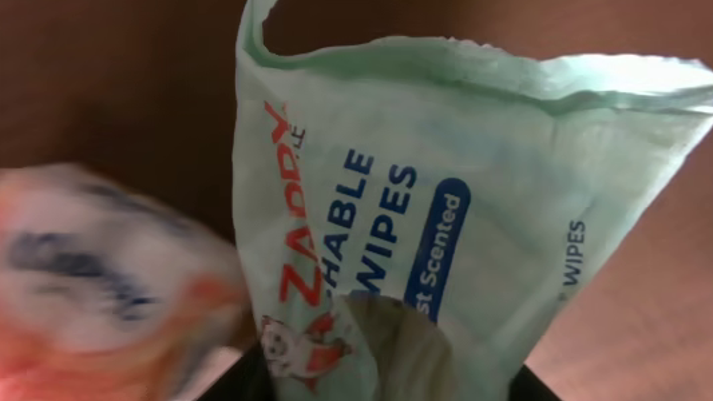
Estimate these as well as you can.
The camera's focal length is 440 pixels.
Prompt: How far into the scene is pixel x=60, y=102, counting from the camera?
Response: Depth: 103 mm.

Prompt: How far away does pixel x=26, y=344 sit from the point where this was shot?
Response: Close to 79 mm.

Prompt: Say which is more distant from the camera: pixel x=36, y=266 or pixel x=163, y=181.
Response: That would be pixel x=163, y=181.

